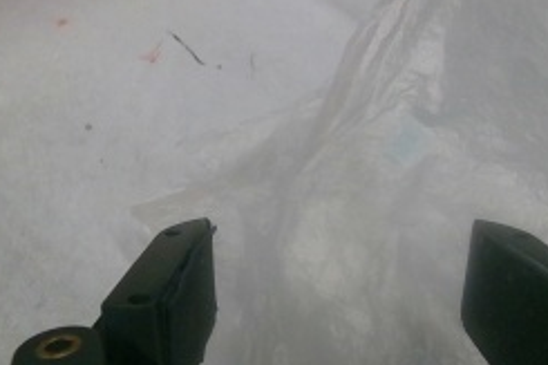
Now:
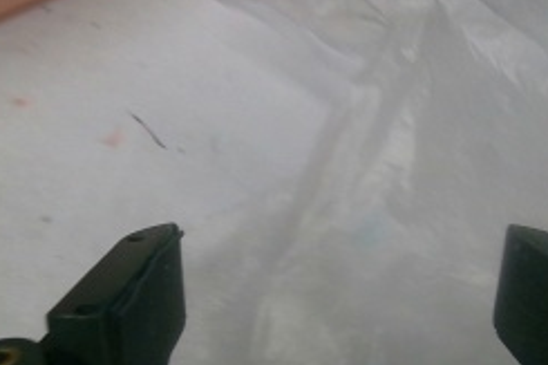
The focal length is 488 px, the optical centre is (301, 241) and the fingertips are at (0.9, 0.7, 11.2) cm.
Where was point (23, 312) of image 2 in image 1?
[67, 208]
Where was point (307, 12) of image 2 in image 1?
out of view
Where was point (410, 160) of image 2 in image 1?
[438, 68]
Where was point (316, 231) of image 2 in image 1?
[343, 135]
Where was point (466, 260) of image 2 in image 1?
[492, 161]
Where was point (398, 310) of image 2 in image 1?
[423, 208]
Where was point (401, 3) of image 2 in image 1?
out of view
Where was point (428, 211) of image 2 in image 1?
[455, 116]
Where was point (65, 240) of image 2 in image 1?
[106, 146]
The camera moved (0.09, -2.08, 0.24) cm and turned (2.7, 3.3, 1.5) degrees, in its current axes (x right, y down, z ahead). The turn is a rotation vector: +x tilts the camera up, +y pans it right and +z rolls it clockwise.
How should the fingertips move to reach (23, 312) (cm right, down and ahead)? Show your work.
Same point in image 1: (67, 208)
Lens distortion: small
Corrected for the turn = (67, 208) rotated by (-2.7, -3.3, -1.5) degrees = (31, 237)
Shift in y = 237 - 312 = -75 px
Pixels from centre = 237 - 241 = -4 px
Depth = (focal length · move down - pixels from centre · move ahead) / shift = (488 · (-2.08) - (-4) · 0.24) / (-75) = (-1015.04 - (-0.96)) / (-75) = -1014.08 / (-75) = 13.5 cm
Right of the camera = (x - centre x) · depth / focal length = (23 - 301) · 13.5 / 488 = -7.7 cm
Down from the camera = (y - centre y) · depth / focal length = (312 - 241) · 13.5 / 488 = 2.0 cm
From the fingertips = (right, down, depth) - fingertips = (-7.7, 2.0, 13.5) - (0.9, 0.7, 11.2) = (-8.6, 1.3, 2.3) cm
Is that point where the fingertips would close? no
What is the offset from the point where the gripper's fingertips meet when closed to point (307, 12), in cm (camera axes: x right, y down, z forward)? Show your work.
Same point in image 1: out of view, so can't triangulate
Depth by eye ≈ 21.2 cm
Right of the camera = (x - centre x) · depth / focal length = (307 - 301) · 21.2 / 488 = 0.3 cm
Down from the camera = (y - centre y) · depth / focal length = (12 - 241) · 21.2 / 488 = -9.9 cm
From the fingertips = (right, down, depth) - fingertips = (0.3, -9.9, 21.2) - (0.9, 0.7, 11.2) = (-0.6, -10.6, 10.0) cm
Is that point where the fingertips would close? no
